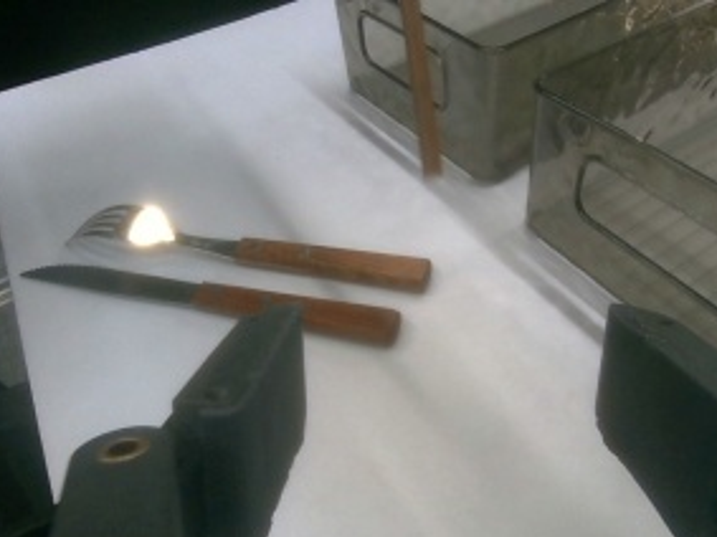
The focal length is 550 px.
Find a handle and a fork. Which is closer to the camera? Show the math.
Handle: pixel (363, 267), depth ≈ 25.7 cm
Fork: pixel (135, 224), depth ≈ 28.6 cm
Comparison: 25.7 < 28.6
Closer: handle
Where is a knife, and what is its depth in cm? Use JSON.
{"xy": [355, 322], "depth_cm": 23.4}
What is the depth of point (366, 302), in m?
0.255
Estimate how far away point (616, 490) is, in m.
0.191
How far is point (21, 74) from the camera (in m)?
1.073
